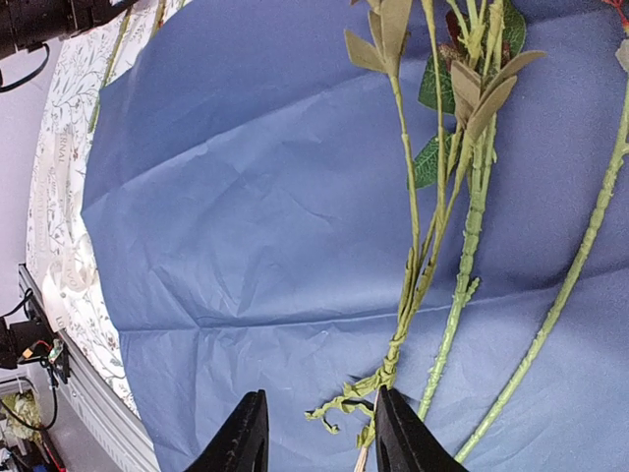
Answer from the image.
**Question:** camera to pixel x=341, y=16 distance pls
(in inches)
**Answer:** 6.7 inches

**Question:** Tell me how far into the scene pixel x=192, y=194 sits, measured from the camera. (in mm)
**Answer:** 210 millimetres

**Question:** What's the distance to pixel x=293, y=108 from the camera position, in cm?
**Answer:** 18.5 centimetres

